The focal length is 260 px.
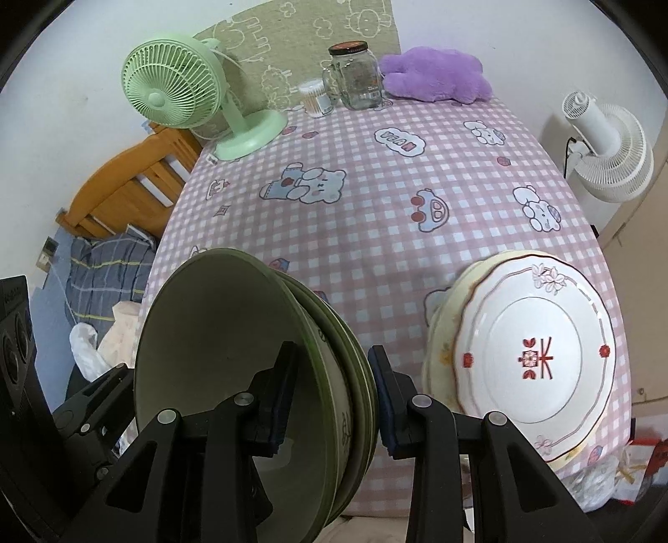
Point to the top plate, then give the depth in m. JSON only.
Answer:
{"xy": [539, 351], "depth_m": 0.169}

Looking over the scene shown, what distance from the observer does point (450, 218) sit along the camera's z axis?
0.274m

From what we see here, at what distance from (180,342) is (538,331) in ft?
0.906

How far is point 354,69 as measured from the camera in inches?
13.39

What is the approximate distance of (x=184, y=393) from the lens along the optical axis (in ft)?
0.403

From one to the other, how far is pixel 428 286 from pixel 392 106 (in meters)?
0.386

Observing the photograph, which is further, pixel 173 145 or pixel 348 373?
pixel 173 145

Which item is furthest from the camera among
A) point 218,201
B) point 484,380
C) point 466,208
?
point 218,201

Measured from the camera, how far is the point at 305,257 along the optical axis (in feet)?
0.990

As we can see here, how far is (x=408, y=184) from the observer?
0.310m

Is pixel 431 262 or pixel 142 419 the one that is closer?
pixel 142 419

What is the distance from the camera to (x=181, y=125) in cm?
34.7

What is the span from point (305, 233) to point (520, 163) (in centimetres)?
34.7

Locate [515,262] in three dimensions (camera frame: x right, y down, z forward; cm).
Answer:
(15.9, -2.0, 18.1)

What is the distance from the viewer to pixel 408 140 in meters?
0.346

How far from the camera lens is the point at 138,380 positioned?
108mm

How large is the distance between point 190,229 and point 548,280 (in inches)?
19.83

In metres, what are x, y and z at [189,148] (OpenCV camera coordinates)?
(-0.384, -0.373, 0.543)
